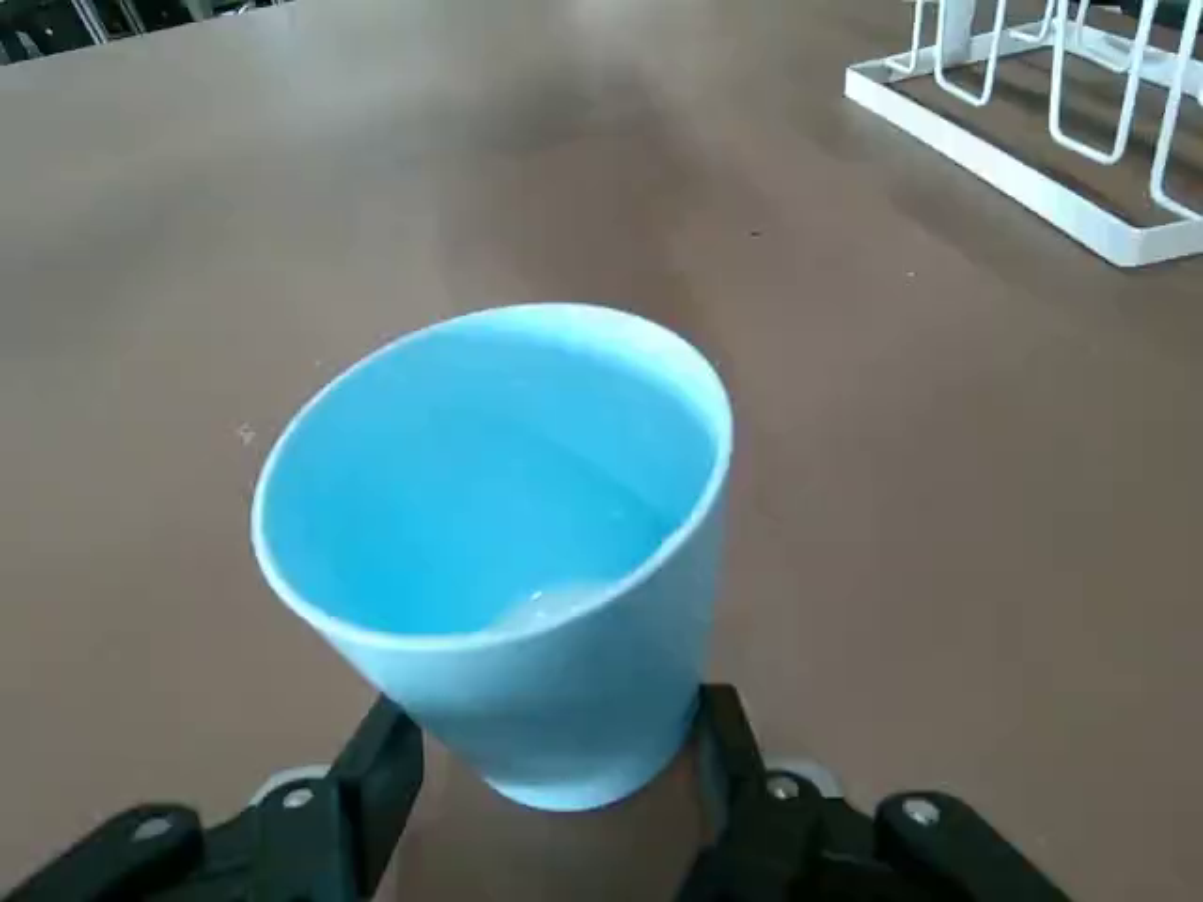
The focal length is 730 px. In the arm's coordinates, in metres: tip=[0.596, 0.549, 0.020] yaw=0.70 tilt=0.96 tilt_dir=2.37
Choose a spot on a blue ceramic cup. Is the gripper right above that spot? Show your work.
Blue ceramic cup: at (547, 545)
Going straight down, the gripper lands at: (574, 737)
Offset right in the picture: about 0.001 m
Offset up in the picture: about 0.023 m
Picture right, in the arm's axes = (cos(yaw), sin(yaw)) = (cos(0.70), sin(0.70)) = (0.765, 0.644)
Picture up, in the arm's axes = (-sin(yaw), cos(yaw)) = (-0.644, 0.765)
Move = offset right * picture right + offset up * picture up = 0.001 * (0.765, 0.644) + 0.023 * (-0.644, 0.765) = (-0.014, 0.018) m
New position = tip + move = (0.596, 0.549) + (-0.014, 0.018) = (0.582, 0.567) m
Distance to move = sqrt((-0.014)^2 + 0.018^2) = 0.023 m
Lined up (within 0.02 m)? 0.023 >= 0.02, so no
